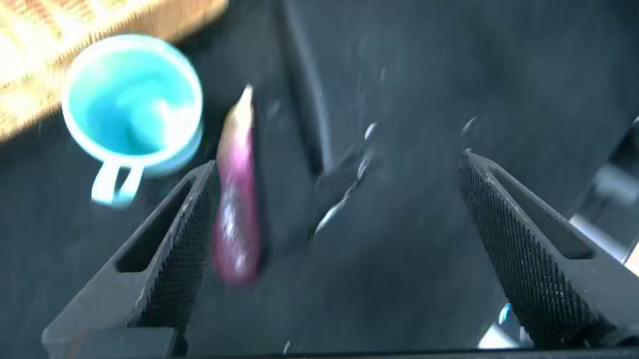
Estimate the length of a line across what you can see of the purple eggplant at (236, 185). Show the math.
Real size: about 15.9 cm
Opposite edges: (236, 104), (236, 283)
Size in pixels = 283 - 104 = 179 px
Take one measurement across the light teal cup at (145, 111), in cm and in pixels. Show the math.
Real size: about 7.8 cm
Opposite edges: (73, 137), (200, 92)
Size in pixels = sqrt((200 - 73)^2 + (137 - 92)^2) = 135 px
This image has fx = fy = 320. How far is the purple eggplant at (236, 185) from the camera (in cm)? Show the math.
Distance = focal length * real size / size in pixels = 320 * 15.9 / 179 = 28.4 cm
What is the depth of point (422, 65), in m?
0.385
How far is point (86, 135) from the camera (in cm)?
19.4
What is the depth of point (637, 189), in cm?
47.3
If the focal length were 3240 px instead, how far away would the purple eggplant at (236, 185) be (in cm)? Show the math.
Distance = focal length * real size / size in pixels = 3240 * 15.9 / 179 = 287.8 cm
